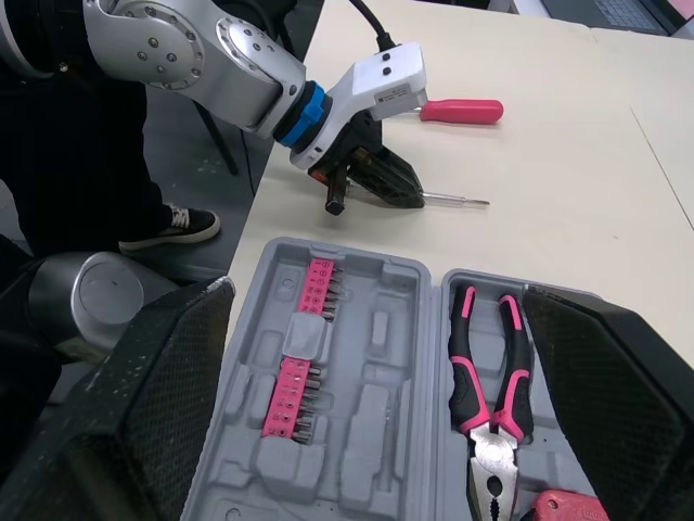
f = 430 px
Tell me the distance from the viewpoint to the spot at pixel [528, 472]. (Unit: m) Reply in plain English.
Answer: The scene depth at the spot at pixel [528, 472] is 0.228 meters.
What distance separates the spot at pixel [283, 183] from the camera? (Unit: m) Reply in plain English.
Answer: Measured from the camera, the spot at pixel [283, 183] is 0.368 meters away.
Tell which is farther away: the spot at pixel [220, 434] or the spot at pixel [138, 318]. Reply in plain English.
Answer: Between the spot at pixel [220, 434] and the spot at pixel [138, 318], the one lying at greater depth is the spot at pixel [220, 434].
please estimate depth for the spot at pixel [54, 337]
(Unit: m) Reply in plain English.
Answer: Relative to the camera, the spot at pixel [54, 337] sits at a depth of 0.341 meters.
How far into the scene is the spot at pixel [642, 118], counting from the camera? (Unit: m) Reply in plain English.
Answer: The estimated depth of the spot at pixel [642, 118] from the camera is 0.470 meters.
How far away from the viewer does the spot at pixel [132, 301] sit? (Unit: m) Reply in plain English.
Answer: The range from the camera to the spot at pixel [132, 301] is 0.373 meters.
